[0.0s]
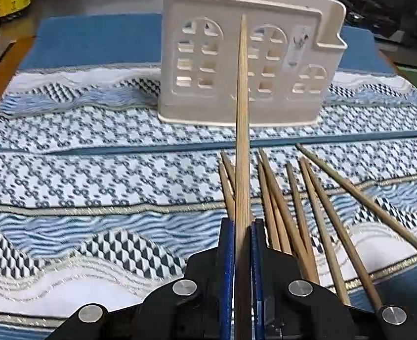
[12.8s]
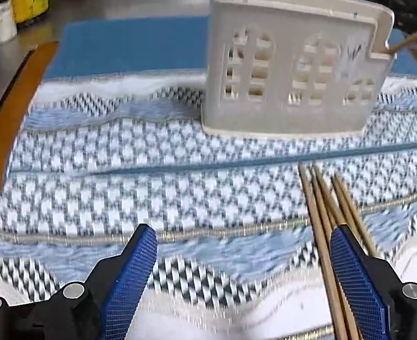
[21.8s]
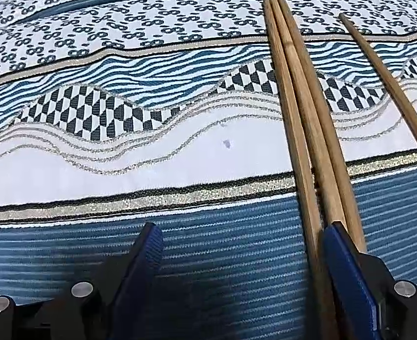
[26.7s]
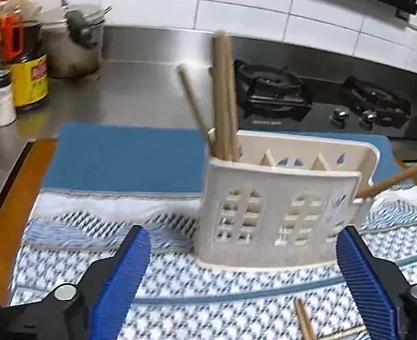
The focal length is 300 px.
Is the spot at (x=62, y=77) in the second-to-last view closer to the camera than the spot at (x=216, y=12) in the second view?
Yes.

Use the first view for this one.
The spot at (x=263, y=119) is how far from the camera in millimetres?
337

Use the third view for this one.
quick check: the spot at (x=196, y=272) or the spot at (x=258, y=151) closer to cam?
spot at (x=196, y=272)

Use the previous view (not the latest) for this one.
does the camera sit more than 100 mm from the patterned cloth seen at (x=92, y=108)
Yes.

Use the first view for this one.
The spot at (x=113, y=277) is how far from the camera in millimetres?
217

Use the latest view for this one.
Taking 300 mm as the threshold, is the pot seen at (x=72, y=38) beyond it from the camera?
Yes.

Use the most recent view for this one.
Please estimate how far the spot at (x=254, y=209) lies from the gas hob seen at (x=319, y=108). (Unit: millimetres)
667

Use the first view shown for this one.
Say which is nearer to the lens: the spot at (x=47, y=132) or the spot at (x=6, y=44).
spot at (x=47, y=132)

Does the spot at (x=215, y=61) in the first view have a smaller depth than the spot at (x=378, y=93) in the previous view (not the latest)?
No.

